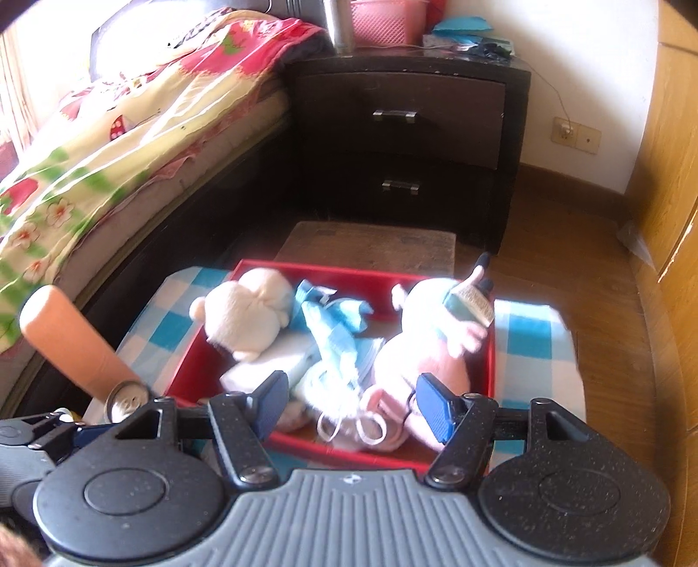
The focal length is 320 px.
Estimate depth: the cream plush toy at <244, 314>. Roughly is fine.
Answer: 30 cm
Estimate the distance between the camera and the red box at <361, 456>. Roughly is fine.
Answer: 22 cm
What's the distance from my viewpoint to the pink plush toy at <431, 344>? Roughly is fine.
Answer: 25 cm
Where along the depth axis is the dark two-drawer nightstand at <402, 127>, counting from the camera? Roughly is fine.
Answer: 63 cm
Camera distance of the spot at pixel <210, 371>? Roughly is fine.
Answer: 32 cm
Which lies at the greater depth: the spot at pixel <160, 281> or the spot at pixel <490, 321>?
Answer: the spot at pixel <160, 281>
Please identify which of the spot at pixel <251, 151> and the spot at pixel <284, 336> is nearest the camera.
Answer: the spot at pixel <284, 336>
is the spot at pixel <283, 101> nearer to camera compared to the spot at pixel <398, 72>
Return a boolean.
Answer: false
